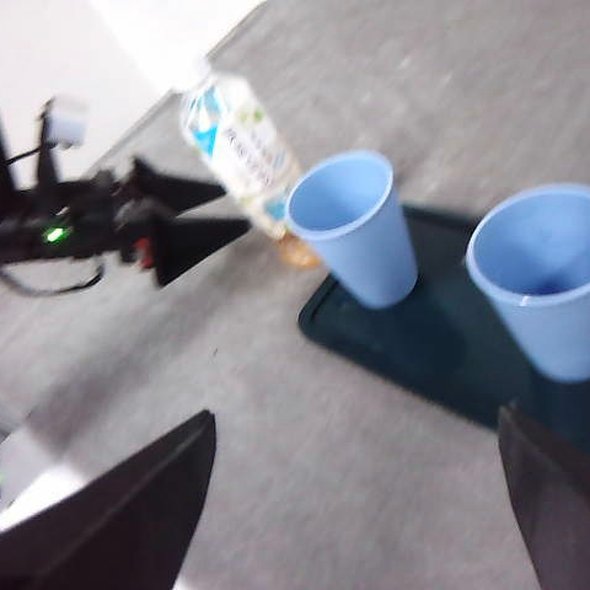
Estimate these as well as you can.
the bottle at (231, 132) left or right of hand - Left
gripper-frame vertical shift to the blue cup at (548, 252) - Down 32 mm
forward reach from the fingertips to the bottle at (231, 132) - 332 mm
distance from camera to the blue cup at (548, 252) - 354 mm
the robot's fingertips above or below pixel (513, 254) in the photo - Below
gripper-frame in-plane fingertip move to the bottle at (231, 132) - Left 94 mm, up 34 mm
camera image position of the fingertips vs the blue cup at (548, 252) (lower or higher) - Lower
